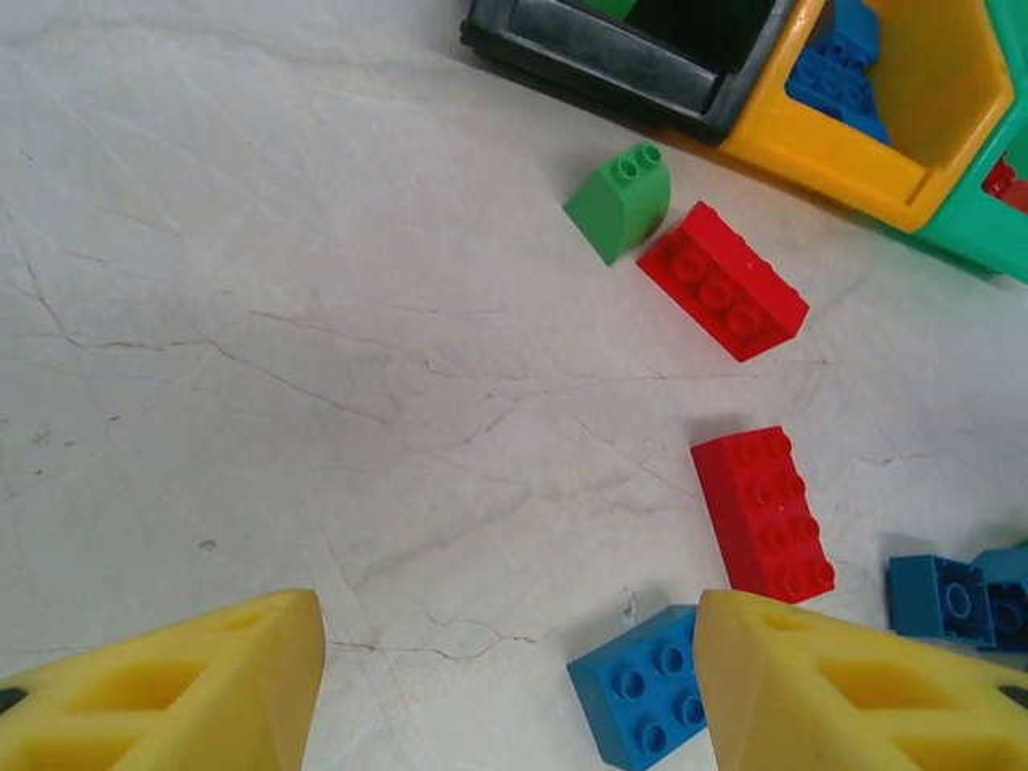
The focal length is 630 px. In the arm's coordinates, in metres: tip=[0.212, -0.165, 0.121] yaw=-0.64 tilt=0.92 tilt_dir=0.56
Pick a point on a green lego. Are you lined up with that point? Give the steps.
Green lego: pixel (619, 208)
Where the gripper would land, going straight down: (354, 633)
Offset right in the picture ≈ 0.081 m
Offset up in the picture ≈ 0.151 m
Picture right, in the arm's axes = (cos(yaw), sin(yaw)) = (cos(-0.64), sin(-0.64)) = (0.802, -0.597)
Picture up, in the arm's axes = (-sin(yaw), cos(yaw)) = (0.597, 0.802)
Move = offset right * picture right + offset up * picture up = 0.081 * (0.802, -0.597) + 0.151 * (0.597, 0.802) = (0.155, 0.073) m
New position = tip + move = (0.212, -0.165) + (0.155, 0.073) = (0.367, -0.092) m
Length of the move = sqrt(0.155^2 + 0.073^2) = 0.171 m
Lined up (within 0.02 m)? 0.171 >= 0.02, so no
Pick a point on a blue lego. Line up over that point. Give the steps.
Blue lego: pixel (937, 595)
Where the gripper would land, going straight down: (354, 633)
Offset right in the picture ≈ 0.219 m
Offset up in the picture ≈ 0.012 m
Picture right, in the arm's axes = (cos(yaw), sin(yaw)) = (cos(-0.64), sin(-0.64)) = (0.802, -0.597)
Picture up, in the arm's axes = (-sin(yaw), cos(yaw)) = (0.597, 0.802)
Move = offset right * picture right + offset up * picture up = 0.219 * (0.802, -0.597) + 0.012 * (0.597, 0.802) = (0.183, -0.121) m
New position = tip + move = (0.212, -0.165) + (0.183, -0.121) = (0.395, -0.286) m
Length of the move = sqrt(0.183^2 + (-0.121)^2) = 0.219 m
Already lined up (within 0.02 m)? 0.219 >= 0.02, so no
